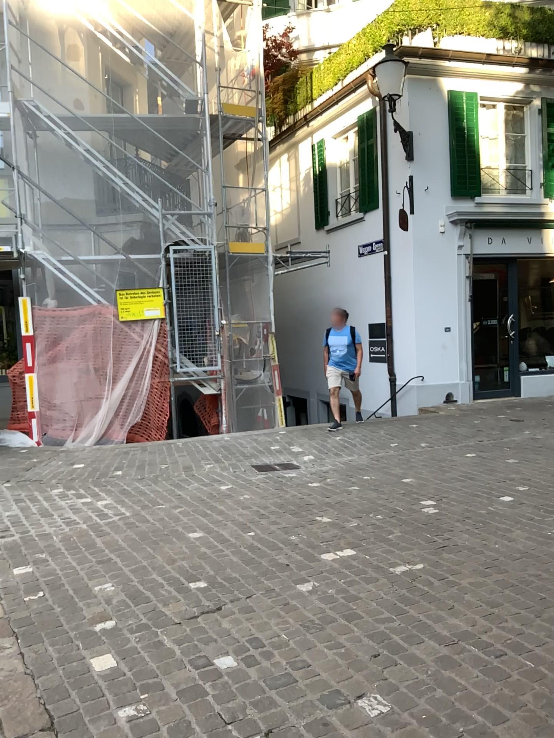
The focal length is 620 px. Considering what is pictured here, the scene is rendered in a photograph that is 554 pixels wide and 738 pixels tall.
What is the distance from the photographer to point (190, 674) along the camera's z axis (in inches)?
94.6

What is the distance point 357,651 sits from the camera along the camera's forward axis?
2510 millimetres

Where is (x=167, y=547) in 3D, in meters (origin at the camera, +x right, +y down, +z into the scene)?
(-0.69, 1.18, 3.89)

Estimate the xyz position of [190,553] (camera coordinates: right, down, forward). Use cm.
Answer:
(-52, 118, 376)

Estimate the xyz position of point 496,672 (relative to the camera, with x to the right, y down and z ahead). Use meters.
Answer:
(0.83, 1.16, 2.30)

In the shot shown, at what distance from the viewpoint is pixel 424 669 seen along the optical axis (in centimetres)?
236

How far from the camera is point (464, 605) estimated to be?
2881mm

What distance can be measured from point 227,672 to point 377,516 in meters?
2.21

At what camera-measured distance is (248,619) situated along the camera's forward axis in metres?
2.84

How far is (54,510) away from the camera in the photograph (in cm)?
489

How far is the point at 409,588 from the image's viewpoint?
3109 mm

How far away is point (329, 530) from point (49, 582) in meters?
1.76

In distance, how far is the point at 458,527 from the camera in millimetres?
4066

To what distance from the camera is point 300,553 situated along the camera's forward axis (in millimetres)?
3680
